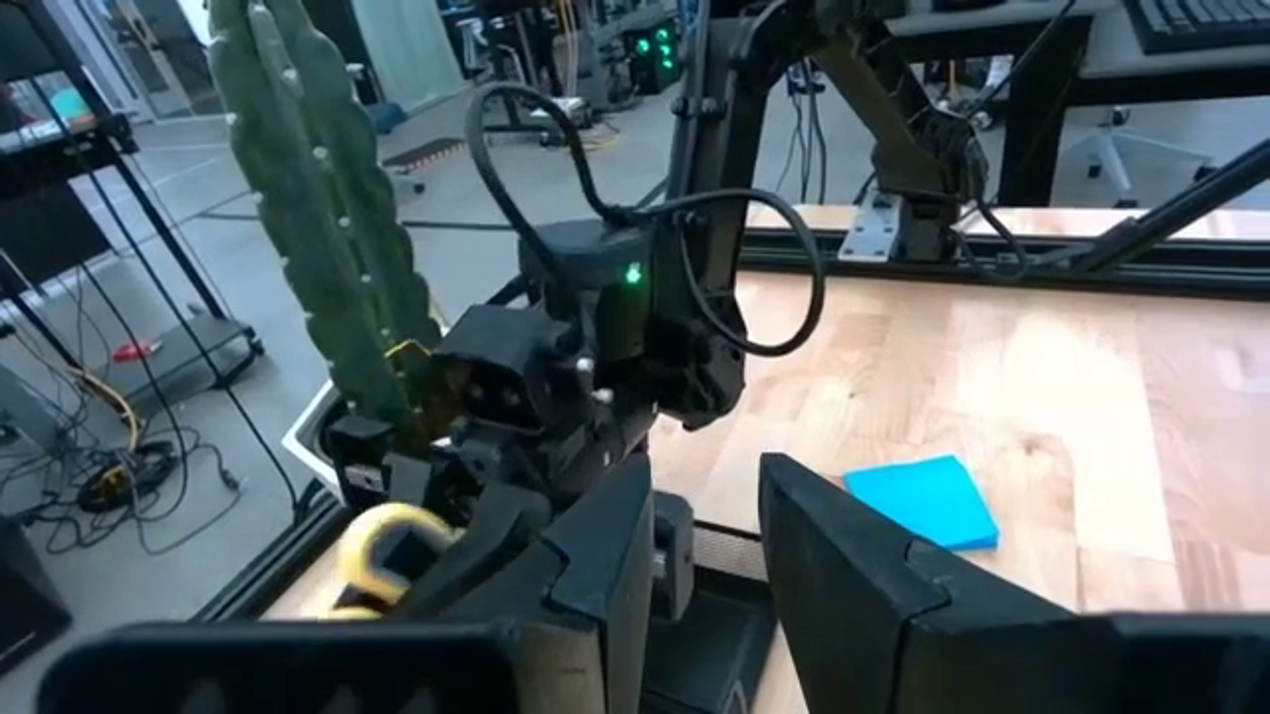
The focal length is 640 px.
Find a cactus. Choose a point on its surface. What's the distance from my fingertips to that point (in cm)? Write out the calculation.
Where the fingertips would meet: pixel (699, 476), depth ≈ 11.0 cm
Cactus: pixel (302, 135), depth ≈ 28.3 cm
Ahead = object depth - fingertip depth = 28.3 - 11.0 = 17.3 cm
Right of the fingertips ≈ -16.0 cm
Down from the fingertips ≈ -12.0 cm
Distance = sqrt(ahead^2 + right^2 + down^2) = sqrt(17.3^2 + (-16.0)^2 + (-12.0)^2) = 26.4 cm
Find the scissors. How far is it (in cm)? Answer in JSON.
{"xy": [389, 516], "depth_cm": 25.2}
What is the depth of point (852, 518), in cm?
7.8
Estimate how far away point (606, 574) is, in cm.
6.5
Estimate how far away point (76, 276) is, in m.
3.34
